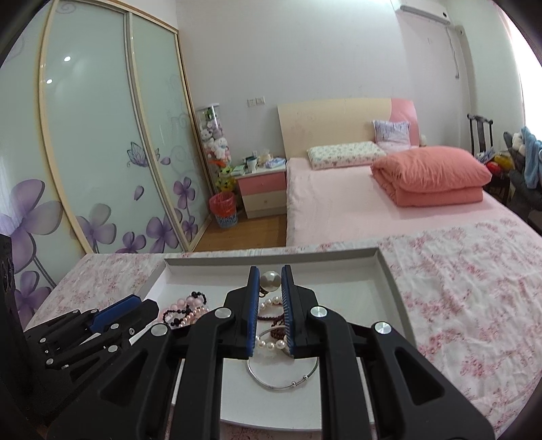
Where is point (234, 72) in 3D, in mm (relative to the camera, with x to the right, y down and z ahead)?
(-359, -1481, 1698)

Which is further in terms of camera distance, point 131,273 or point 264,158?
point 264,158

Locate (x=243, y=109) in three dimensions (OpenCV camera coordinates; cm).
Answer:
(-27.8, -110.7, 189.0)

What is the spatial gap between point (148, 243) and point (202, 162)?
1.180m

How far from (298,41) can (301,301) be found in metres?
2.291

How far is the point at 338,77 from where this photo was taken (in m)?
1.636

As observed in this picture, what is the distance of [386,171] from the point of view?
3.571 feet

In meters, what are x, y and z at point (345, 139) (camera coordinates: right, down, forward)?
(0.736, -0.787, 1.865)

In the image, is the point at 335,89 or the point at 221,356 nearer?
the point at 221,356

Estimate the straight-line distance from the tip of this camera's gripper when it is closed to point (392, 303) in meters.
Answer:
0.151

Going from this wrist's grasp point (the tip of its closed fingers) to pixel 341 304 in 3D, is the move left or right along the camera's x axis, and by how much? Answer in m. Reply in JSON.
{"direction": "right", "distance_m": 0.081}

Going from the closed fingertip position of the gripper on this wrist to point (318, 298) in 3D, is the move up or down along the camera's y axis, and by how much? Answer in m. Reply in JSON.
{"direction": "down", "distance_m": 0.058}

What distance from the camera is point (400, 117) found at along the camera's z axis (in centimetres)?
165.6

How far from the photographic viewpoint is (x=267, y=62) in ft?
5.343

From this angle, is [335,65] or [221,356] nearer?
[221,356]

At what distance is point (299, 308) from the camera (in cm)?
7.9

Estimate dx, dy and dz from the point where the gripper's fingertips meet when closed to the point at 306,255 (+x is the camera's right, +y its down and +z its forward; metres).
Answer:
(0.046, 0.010, 0.139)

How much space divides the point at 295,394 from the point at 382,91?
7.846 feet

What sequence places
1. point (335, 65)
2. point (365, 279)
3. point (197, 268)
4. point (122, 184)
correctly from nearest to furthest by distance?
point (365, 279) < point (197, 268) < point (122, 184) < point (335, 65)

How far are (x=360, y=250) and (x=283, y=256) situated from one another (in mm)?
103

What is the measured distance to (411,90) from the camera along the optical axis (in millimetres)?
1558

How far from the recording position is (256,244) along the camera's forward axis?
1676mm

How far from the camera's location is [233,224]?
201.1 centimetres

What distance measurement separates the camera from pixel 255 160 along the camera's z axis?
6.353 feet

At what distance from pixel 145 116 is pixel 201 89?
89.3 centimetres

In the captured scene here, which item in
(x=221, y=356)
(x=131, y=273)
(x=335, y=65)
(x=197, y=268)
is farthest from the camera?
(x=335, y=65)

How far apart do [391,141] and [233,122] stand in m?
1.580
